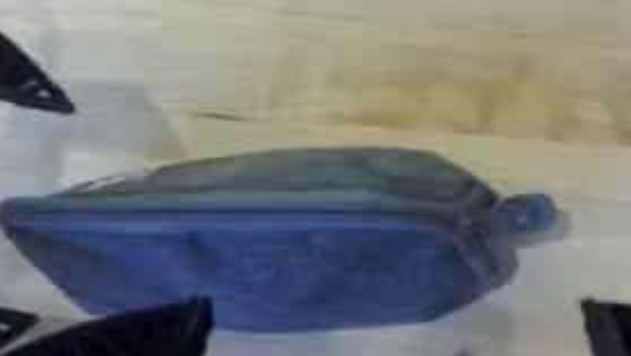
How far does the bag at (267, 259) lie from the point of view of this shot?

36 cm

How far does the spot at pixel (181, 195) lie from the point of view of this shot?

37 cm

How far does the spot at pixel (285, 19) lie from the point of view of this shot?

49 cm

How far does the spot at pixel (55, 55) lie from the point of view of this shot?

53 cm

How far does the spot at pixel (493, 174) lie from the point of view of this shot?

42 cm

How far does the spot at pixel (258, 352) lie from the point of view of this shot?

43 cm

